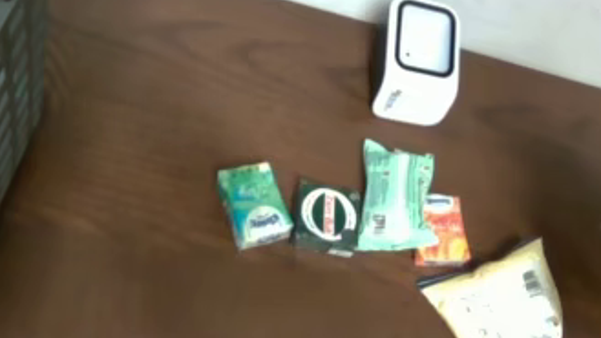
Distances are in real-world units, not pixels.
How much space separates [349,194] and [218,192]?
13.0 cm

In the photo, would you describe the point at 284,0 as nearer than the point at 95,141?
No

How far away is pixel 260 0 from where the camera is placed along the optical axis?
0.726 metres

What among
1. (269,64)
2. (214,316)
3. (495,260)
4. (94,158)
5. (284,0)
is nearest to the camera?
(214,316)

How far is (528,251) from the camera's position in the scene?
1.976ft

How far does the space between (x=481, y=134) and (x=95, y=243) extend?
459 millimetres

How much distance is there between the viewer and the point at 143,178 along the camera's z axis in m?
0.566

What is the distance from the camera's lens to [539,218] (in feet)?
2.233

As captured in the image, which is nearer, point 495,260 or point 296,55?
point 495,260

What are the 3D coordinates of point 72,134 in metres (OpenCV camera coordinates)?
(-0.217, -0.033, 0.567)

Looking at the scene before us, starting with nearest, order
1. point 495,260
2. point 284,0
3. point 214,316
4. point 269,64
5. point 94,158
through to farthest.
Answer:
point 214,316
point 94,158
point 495,260
point 269,64
point 284,0

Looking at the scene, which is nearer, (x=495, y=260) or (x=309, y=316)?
(x=309, y=316)

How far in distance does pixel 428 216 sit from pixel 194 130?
252 mm

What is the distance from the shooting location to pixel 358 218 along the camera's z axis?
1.911 feet

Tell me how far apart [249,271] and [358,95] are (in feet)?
0.845

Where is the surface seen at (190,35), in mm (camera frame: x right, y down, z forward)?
(-122, -148, 669)

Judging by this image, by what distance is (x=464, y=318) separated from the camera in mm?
576

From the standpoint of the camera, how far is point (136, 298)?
50.7 cm

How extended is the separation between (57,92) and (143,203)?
145 mm

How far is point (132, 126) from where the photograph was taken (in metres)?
0.589

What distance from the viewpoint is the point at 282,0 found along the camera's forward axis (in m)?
0.736

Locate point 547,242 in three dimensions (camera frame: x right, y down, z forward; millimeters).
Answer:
(280, 83, 665)
